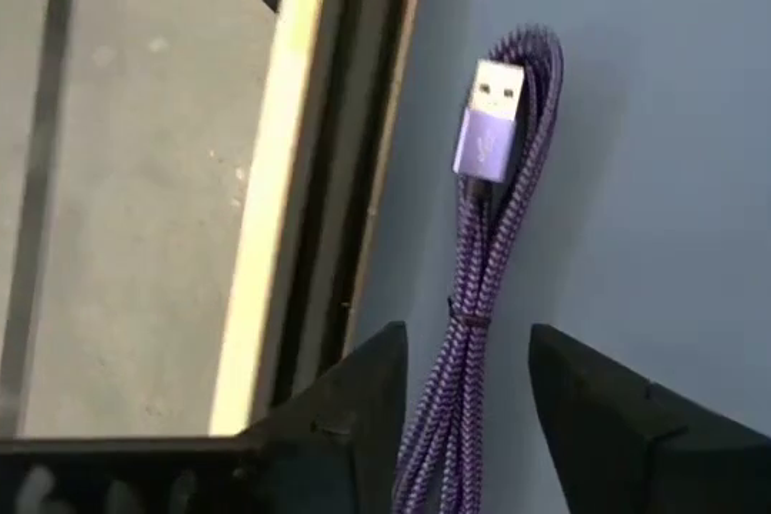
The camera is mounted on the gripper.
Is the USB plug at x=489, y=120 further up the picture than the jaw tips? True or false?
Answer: True.
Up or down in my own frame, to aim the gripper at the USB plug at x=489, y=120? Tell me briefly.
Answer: Move up.
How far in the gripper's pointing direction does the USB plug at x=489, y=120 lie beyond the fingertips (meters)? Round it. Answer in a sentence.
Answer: To be level with the USB plug at x=489, y=120, the gripper must still advance 0.04 meters.
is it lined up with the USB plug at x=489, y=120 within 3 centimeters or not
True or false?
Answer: false
